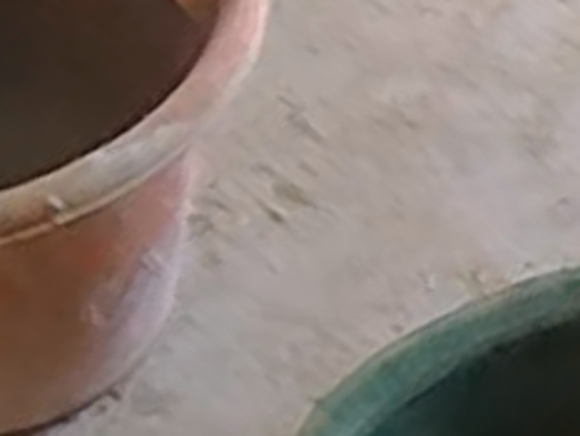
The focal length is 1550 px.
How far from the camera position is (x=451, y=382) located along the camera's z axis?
0.429 meters

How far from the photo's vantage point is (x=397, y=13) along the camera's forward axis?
31.75 inches

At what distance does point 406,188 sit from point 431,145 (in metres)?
0.024

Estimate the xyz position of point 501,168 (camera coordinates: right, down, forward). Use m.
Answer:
(0.096, -0.023, 0.704)

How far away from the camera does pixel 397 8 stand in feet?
2.659

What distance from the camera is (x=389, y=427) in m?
0.421

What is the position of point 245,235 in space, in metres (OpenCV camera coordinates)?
(-0.020, 0.008, 0.698)

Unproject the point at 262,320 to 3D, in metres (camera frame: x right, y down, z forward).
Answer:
(-0.011, 0.043, 0.660)

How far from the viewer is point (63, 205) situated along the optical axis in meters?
0.490

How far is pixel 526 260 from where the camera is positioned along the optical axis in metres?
0.664

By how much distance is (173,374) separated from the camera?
0.638 metres

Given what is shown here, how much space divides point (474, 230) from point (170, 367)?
0.145 metres

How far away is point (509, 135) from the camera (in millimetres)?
719

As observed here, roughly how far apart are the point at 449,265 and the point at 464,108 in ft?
0.334

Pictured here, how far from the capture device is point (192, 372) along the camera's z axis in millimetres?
637
